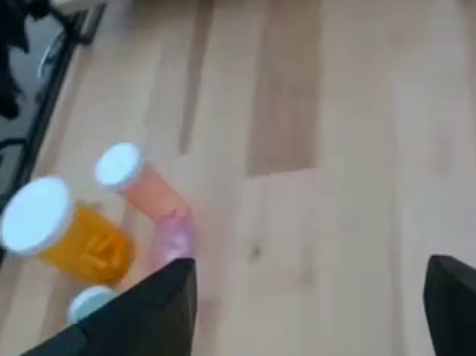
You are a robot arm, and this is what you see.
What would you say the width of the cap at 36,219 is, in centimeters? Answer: 4.5 centimeters
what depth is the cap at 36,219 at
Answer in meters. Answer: 0.272 meters
